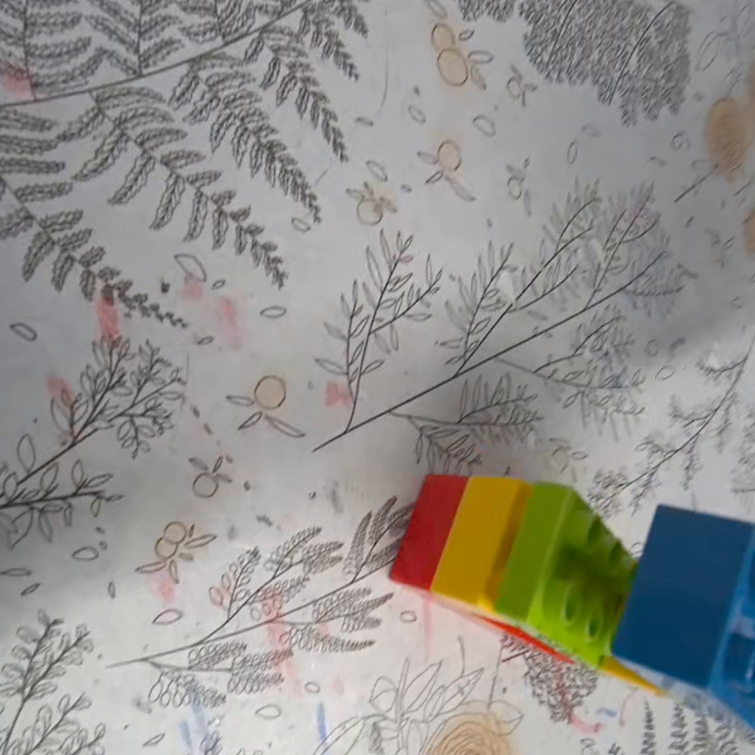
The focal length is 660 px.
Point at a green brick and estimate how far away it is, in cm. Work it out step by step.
Position in the image: (572, 565)
Endpoints: (545, 641), (592, 510)
Span in the image = sqrt((592 - 545)**2 + (641 - 510)**2) = 139 px
True span ~ 3.0 cm
Depth = focal length * true span / span in the image = 660 * 3.0 / 139 = 14.2 cm
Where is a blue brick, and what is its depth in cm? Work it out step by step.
Position in the image: (716, 623)
Endpoints: (700, 691), (753, 524)
Span in the image = sqrt((753 - 700)**2 + (691 - 524)**2) = 175 px
True span ~ 3.1 cm
Depth = focal length * true span / span in the image = 660 * 3.1 / 175 = 11.7 cm
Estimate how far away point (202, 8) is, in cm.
15.6
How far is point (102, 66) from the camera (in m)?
0.145
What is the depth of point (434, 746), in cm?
20.0
